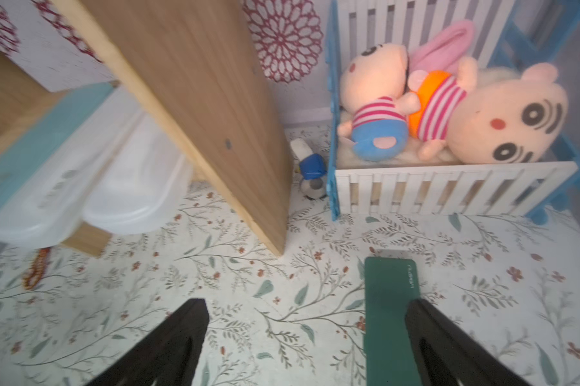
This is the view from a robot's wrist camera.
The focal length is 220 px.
Query: If the image were rotated by four quarter turns, would the dark green case at [388, 300] sit on the left or right?
Result: right
Query: Using clock directions with 12 straight ahead, is the dark green case at [388, 300] nearer 9 o'clock or 3 o'clock for someone in front of the camera facing it?
Result: 9 o'clock
